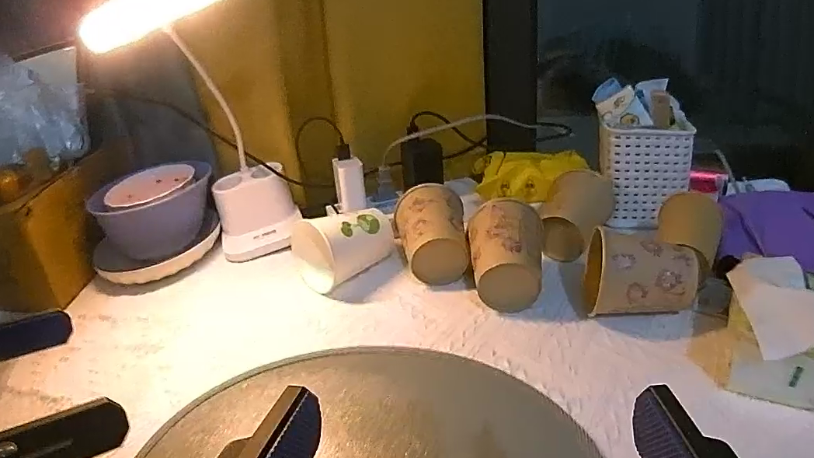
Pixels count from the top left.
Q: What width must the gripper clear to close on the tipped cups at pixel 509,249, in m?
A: 0.058 m
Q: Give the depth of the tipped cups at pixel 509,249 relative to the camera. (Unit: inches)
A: 15.0 in
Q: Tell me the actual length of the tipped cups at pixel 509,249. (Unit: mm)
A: 100 mm
